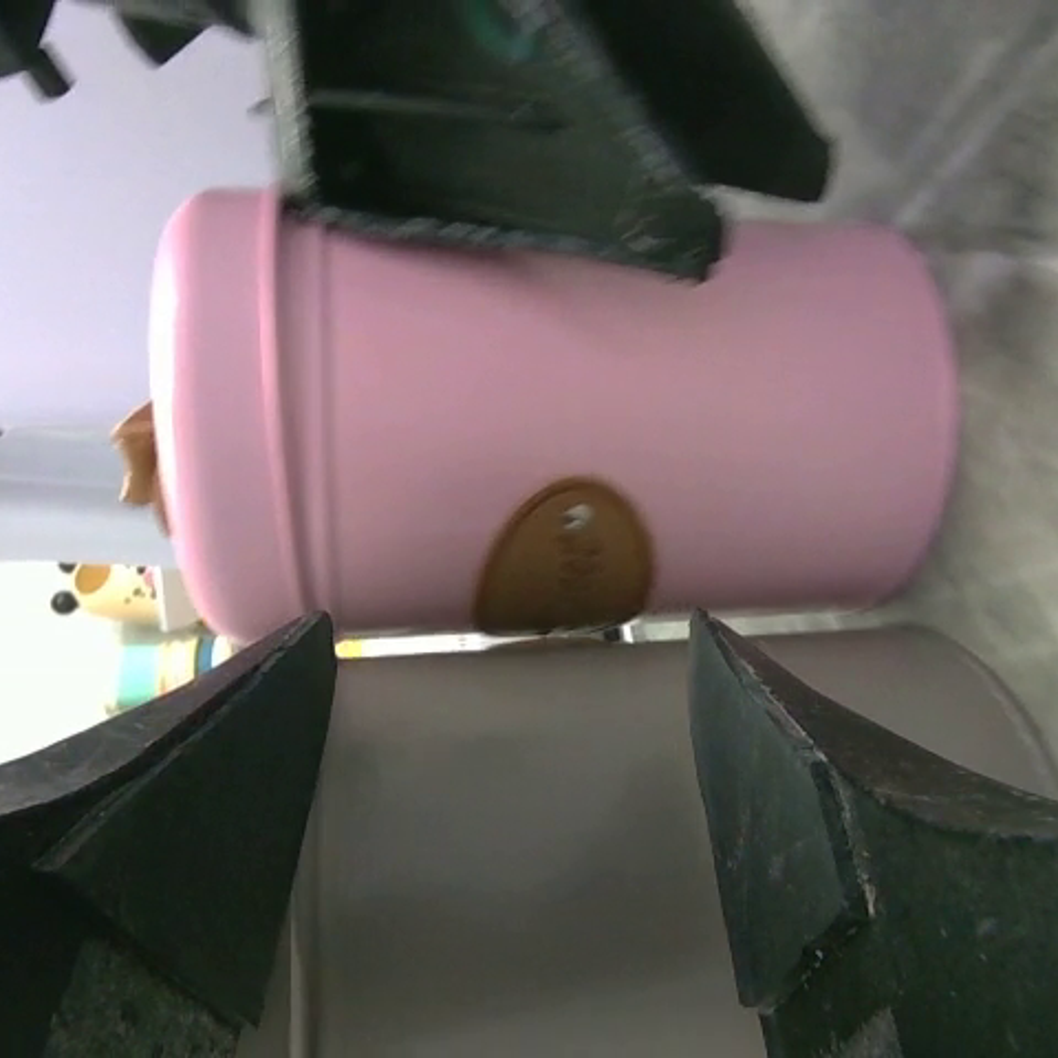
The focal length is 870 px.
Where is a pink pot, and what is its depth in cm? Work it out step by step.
Location: (415, 439)
Opposite edges: (155, 415), (955, 415)
Span in the image = 955 - 155 = 800 px
Actual span: about 16.7 cm
Depth = focal length * actual span / span in the image = 870 * 16.7 / 800 = 18.2 cm
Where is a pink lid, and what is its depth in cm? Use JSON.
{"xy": [214, 342], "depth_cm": 16.4}
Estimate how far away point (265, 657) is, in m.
0.12
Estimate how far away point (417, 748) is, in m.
0.15
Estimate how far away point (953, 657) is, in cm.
18.5
